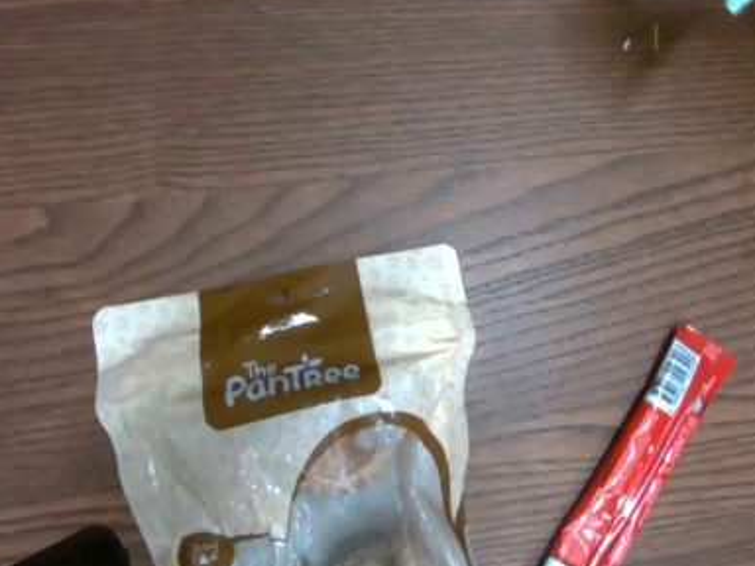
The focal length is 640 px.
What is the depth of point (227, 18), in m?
0.289
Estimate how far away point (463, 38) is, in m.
0.305
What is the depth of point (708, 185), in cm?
31.8
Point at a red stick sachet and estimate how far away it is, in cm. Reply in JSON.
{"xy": [600, 529], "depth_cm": 28.6}
